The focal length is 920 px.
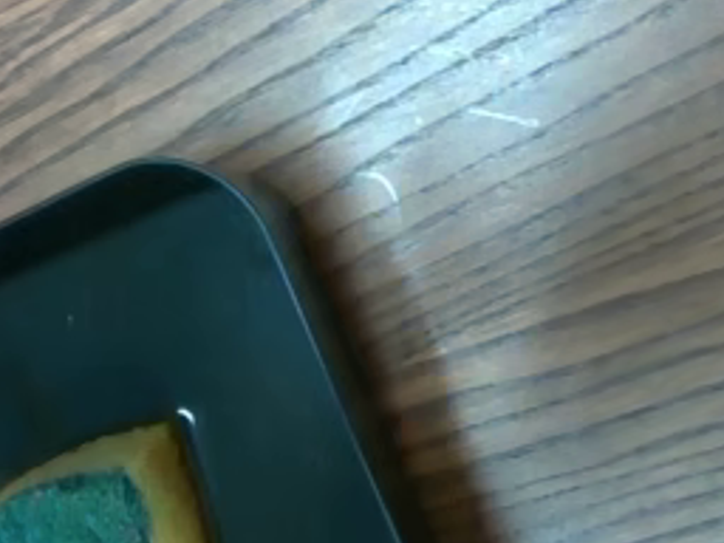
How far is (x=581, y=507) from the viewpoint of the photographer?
22.9cm

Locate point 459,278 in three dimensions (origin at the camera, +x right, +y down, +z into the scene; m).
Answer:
(0.024, 0.002, 0.224)

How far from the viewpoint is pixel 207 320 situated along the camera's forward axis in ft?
0.774

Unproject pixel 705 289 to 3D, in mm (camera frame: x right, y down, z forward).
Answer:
(80, 4, 212)

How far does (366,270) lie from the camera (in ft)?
0.752

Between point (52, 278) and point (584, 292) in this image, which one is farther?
point (52, 278)

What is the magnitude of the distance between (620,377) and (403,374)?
0.053 metres

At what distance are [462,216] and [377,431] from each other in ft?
0.193

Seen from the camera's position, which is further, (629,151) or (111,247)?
(111,247)

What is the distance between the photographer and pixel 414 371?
0.232 metres

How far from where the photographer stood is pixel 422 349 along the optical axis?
0.755 ft

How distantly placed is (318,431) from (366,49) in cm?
9.6

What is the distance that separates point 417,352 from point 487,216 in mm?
39

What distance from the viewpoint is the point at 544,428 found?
8.94 inches

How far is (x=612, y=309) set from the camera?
0.714 feet

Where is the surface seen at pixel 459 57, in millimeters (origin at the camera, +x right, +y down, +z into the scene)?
(23, -50, 214)

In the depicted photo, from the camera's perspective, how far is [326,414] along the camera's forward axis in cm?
23.4

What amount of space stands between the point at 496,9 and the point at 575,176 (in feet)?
0.141

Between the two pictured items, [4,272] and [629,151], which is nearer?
[629,151]

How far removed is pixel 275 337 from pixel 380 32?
0.080 m

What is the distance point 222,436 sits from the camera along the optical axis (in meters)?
0.242
